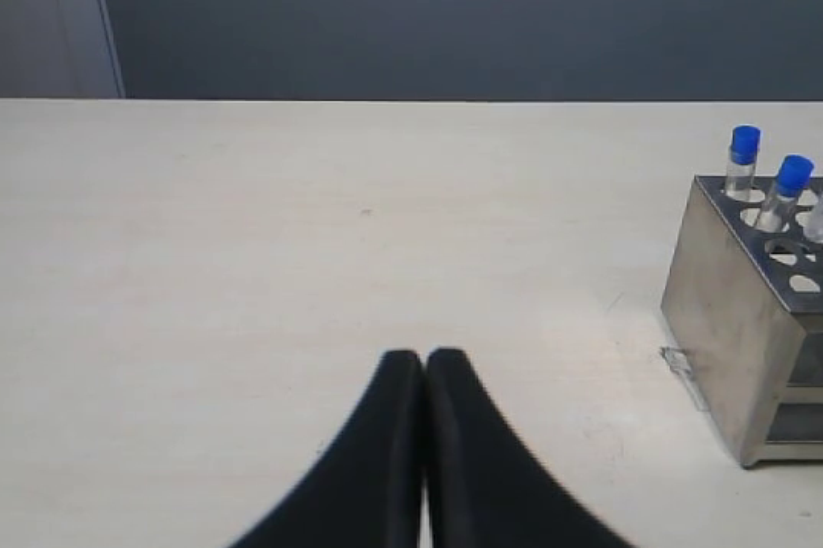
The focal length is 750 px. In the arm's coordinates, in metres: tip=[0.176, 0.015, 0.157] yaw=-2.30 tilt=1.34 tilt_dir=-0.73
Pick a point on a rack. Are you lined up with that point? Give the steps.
Rack: at (785, 317)
Where the gripper would land if lowered vertically: below the image
Offset right in the image ≈ 0.152 m
Offset up in the image ≈ 0.152 m
Image right, in the arm's axes = (cos(yaw), sin(yaw)) = (cos(-2.30), sin(-2.30)) = (-0.666, -0.746)
Image up, in the arm's axes = (-sin(yaw), cos(yaw)) = (0.746, -0.666)
Move = offset right × image right + offset up × image up = 0.152 × (-0.666, -0.746) + 0.152 × (0.746, -0.666) = (0.012, -0.215) m
Target = tip + move = (0.176, 0.015) + (0.012, -0.215) = (0.188, -0.200) m
Distance to move = √(0.012² + (-0.215)²) = 0.215 m
Lined up (within 0.02 m)? 0.215 ≥ 0.02, so no
